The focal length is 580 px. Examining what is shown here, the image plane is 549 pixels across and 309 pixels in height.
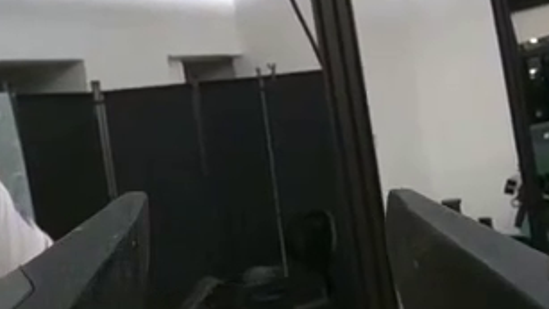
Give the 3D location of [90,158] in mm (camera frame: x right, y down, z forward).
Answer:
(-875, 16, 2685)

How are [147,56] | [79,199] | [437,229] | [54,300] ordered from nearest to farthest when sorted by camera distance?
[54,300]
[437,229]
[79,199]
[147,56]

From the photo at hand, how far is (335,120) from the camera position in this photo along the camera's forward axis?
65.7 cm

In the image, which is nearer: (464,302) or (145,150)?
(464,302)

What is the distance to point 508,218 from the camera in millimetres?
2530

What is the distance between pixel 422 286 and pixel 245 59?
5.112 metres

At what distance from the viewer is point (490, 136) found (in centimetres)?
438.3

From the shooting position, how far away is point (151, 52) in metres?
4.404

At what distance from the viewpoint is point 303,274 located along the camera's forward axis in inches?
128.25

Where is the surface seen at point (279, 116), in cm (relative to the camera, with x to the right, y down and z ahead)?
(2.4, -23.1, 353.0)

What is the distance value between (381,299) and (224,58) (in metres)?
4.340

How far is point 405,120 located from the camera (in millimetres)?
4780

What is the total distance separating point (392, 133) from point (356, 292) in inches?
166.57

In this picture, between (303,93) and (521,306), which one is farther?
(303,93)

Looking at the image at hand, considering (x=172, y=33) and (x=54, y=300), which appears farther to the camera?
(x=172, y=33)

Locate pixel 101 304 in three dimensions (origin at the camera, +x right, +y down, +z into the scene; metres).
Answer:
(-0.023, 0.019, 0.074)

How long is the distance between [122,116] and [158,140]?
0.225m

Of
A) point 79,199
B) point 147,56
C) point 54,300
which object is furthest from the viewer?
point 147,56

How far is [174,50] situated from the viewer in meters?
4.553

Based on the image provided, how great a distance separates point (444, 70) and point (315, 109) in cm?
140.6

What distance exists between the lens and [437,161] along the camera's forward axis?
15.341ft

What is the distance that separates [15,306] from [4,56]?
4.012 meters

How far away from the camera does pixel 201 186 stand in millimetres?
3072
